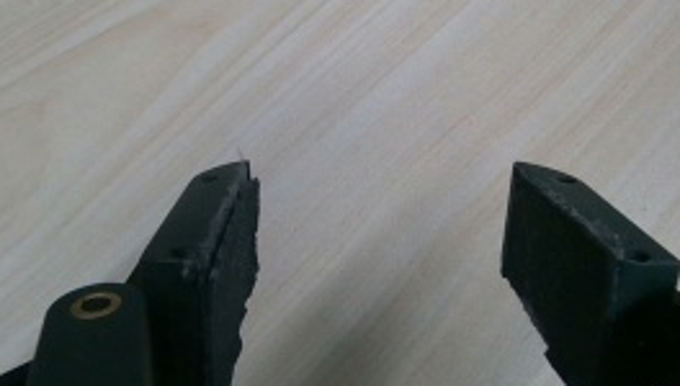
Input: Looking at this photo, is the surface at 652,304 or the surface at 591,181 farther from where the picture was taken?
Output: The surface at 591,181
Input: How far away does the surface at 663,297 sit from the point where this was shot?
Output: 7.2 centimetres
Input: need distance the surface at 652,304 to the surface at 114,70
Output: 14.9 centimetres
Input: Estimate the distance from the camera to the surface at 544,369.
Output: 13.5 centimetres
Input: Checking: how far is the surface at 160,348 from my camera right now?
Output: 7.2 centimetres
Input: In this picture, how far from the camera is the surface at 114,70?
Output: 16.3 centimetres
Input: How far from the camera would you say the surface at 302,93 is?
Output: 16.2 centimetres
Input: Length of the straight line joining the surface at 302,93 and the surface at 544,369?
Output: 9.6 centimetres
